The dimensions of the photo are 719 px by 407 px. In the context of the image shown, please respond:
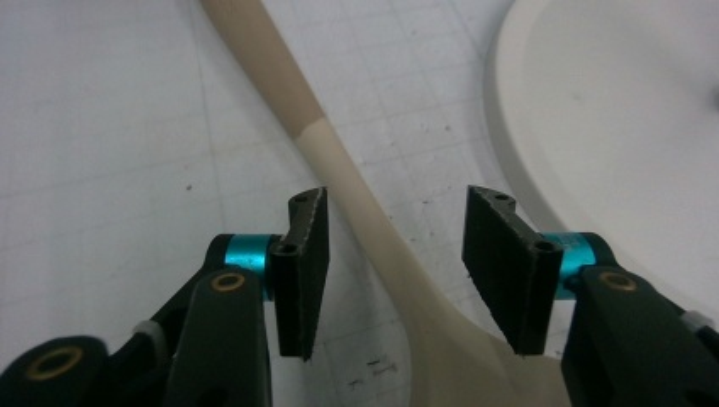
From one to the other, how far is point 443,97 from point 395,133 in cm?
2.9

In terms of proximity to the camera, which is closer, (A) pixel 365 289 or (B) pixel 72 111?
(A) pixel 365 289

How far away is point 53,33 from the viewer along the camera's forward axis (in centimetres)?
16.2

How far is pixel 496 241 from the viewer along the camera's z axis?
83mm

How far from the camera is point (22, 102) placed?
0.147 m

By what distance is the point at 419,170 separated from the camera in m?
0.145

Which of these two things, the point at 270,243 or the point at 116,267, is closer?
the point at 270,243

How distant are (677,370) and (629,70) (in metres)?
0.156

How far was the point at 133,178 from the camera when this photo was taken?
136mm

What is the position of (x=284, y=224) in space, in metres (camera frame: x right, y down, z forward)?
(-0.027, 0.008, 0.133)

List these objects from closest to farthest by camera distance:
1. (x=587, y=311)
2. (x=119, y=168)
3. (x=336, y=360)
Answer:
1. (x=587, y=311)
2. (x=336, y=360)
3. (x=119, y=168)

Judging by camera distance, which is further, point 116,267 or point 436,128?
point 436,128

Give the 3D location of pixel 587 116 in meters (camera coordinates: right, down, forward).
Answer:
(0.092, -0.035, 0.147)

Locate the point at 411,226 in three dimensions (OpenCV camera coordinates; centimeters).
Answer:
(1.9, 0.9, 13.5)

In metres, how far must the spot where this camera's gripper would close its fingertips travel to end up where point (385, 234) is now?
0.020

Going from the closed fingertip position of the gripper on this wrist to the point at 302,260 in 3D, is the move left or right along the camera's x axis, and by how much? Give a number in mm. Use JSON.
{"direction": "left", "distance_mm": 20}

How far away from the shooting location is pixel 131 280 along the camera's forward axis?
0.121m

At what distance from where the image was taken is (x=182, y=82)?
156 millimetres

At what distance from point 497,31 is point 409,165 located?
3.17 inches

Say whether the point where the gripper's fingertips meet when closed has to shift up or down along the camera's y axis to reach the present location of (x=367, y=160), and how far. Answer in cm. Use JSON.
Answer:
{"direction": "up", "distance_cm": 2.3}

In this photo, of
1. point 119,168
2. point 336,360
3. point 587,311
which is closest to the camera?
point 587,311

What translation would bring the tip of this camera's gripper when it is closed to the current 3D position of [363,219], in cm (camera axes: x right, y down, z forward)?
(-0.7, -0.1, 2.1)

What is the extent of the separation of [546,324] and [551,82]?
11.8cm

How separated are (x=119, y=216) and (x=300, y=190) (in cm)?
6.5

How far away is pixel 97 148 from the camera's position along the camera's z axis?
0.140 meters

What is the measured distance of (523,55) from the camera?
15.8cm
